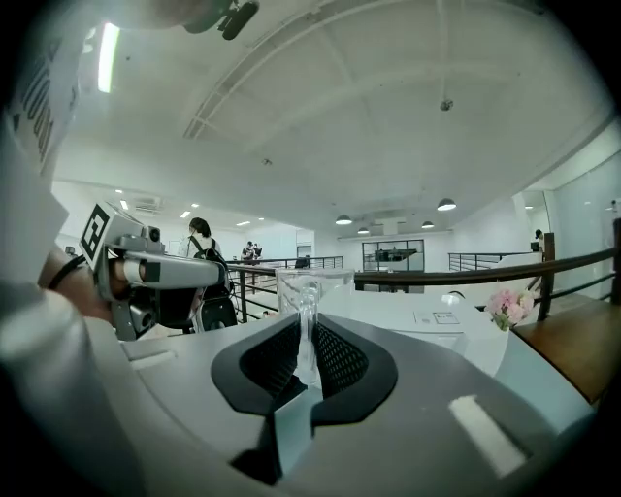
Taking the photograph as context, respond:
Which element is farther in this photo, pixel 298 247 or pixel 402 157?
pixel 298 247

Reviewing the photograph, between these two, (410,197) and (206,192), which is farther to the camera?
(410,197)

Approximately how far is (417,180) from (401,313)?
530.1 cm

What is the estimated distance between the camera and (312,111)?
206.5 cm

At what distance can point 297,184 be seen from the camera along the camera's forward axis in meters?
4.553

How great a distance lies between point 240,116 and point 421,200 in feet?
21.724

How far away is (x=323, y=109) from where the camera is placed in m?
2.012

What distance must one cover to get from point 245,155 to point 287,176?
1.371 meters

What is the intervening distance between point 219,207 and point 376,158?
4.040 metres

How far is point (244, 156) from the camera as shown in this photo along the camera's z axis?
9.872 ft

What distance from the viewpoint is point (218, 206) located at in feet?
9.492

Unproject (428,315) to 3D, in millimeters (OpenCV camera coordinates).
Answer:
(257, 165, 254)

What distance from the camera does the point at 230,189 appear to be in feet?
9.837

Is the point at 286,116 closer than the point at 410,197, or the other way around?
the point at 286,116

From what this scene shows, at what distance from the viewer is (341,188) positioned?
15.742ft

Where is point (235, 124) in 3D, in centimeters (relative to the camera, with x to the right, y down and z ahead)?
(-148.0, -224.2, 215.5)

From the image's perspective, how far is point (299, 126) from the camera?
2.455 metres

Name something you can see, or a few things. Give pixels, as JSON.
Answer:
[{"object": "glass cup", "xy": [308, 291]}]
